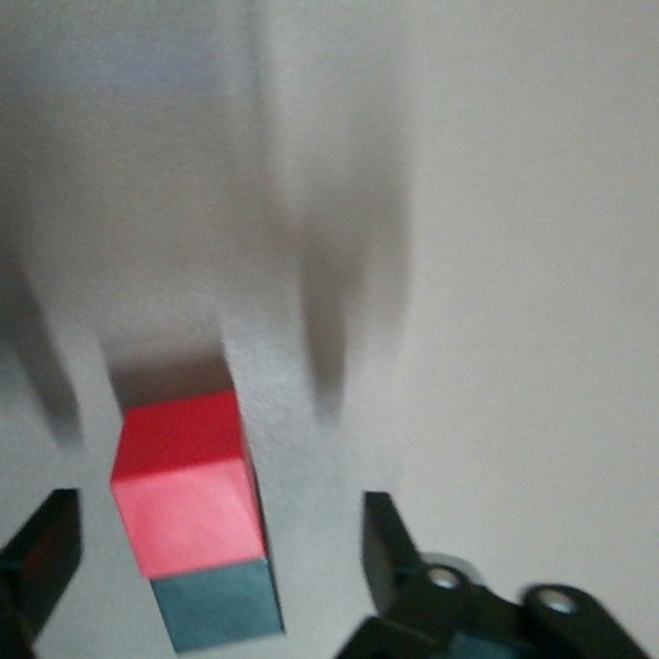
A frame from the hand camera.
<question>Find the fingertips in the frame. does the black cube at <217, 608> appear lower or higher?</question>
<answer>The black cube at <217, 608> is lower in the frame.</answer>
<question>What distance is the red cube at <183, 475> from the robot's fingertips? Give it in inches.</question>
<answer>My estimate: 1.7 inches.</answer>
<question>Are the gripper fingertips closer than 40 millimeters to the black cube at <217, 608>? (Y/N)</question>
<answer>Y</answer>
